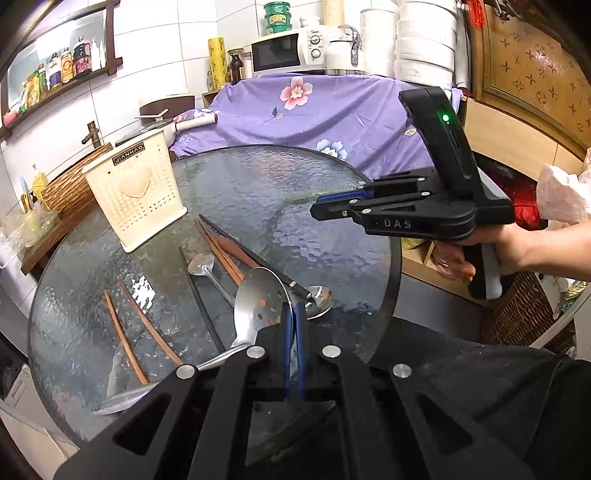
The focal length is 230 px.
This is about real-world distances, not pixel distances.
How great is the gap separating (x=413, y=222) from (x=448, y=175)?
0.043m

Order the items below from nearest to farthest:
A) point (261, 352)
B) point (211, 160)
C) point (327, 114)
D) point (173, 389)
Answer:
point (173, 389)
point (261, 352)
point (211, 160)
point (327, 114)

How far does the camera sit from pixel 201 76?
41.94 inches

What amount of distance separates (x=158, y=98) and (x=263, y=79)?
20.91 inches

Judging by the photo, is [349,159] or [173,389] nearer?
[173,389]

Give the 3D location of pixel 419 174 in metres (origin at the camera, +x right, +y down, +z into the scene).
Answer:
(0.117, -0.071, 0.182)

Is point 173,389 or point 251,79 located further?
point 251,79

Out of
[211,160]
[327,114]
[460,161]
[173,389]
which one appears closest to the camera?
[173,389]

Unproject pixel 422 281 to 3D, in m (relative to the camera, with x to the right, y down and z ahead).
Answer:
(0.669, 0.169, 1.050)

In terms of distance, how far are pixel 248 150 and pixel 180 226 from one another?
0.366 meters

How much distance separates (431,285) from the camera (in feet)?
3.359

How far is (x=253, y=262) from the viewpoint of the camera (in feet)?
0.828

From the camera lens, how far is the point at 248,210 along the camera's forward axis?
35.6 centimetres

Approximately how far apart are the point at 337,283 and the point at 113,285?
1.027 ft

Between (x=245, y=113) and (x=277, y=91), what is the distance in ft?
0.607

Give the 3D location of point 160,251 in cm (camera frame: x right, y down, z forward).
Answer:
(-20.2, 0.3, 29.8)

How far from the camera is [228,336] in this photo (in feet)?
0.641

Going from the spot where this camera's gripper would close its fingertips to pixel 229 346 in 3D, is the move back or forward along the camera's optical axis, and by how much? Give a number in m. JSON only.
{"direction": "forward", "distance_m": 0.057}

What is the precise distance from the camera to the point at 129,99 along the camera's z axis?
773 mm

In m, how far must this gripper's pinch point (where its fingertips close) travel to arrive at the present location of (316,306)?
0.079

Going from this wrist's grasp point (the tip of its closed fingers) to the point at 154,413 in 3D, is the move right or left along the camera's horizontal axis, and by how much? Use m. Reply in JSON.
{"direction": "left", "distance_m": 0.044}

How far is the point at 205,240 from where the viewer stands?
11.89 inches

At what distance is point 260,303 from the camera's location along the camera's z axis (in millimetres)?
172

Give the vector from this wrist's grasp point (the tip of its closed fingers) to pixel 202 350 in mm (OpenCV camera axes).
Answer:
(-87, 60, 55)

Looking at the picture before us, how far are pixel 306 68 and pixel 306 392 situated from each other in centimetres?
117.0

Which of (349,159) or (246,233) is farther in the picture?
(349,159)

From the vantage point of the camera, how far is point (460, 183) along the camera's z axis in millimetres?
118
